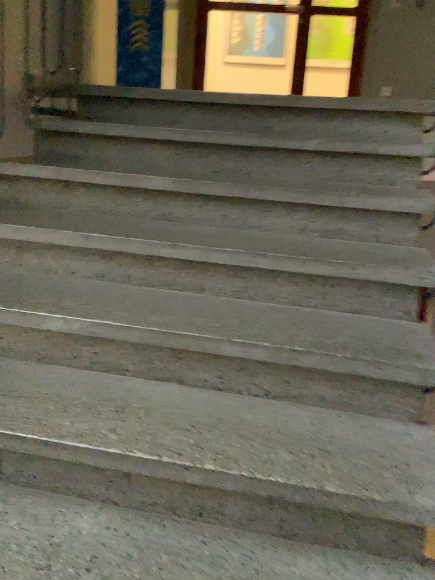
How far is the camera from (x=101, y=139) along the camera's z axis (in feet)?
7.83

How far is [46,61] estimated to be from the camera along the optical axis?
330cm

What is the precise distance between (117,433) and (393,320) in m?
0.78

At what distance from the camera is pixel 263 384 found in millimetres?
1484

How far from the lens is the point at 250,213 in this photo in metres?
1.95

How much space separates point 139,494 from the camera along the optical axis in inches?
50.9

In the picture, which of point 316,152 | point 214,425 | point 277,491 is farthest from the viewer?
point 316,152

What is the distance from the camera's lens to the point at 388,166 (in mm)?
2093

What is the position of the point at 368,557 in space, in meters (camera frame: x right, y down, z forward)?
(0.30, 0.54, 1.20)

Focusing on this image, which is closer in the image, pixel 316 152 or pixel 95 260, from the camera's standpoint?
pixel 95 260

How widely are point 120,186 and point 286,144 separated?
636 millimetres

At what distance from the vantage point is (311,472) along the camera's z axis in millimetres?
1197

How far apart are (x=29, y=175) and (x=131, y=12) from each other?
8.40 ft

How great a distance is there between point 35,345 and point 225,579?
809mm

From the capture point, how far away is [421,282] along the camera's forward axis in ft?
5.28

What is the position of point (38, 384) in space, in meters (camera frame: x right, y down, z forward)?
(-0.45, 0.24, 1.49)

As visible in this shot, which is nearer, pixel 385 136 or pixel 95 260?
pixel 95 260

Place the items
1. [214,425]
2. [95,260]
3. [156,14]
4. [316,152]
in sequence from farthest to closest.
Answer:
[156,14], [316,152], [95,260], [214,425]

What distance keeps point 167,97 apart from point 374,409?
5.87 feet

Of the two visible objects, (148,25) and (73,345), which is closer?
(73,345)

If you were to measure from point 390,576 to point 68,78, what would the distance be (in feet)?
11.3

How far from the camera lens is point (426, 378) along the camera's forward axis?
4.41 feet

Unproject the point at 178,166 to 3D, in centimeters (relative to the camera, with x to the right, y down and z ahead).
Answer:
(-15, -47, 218)
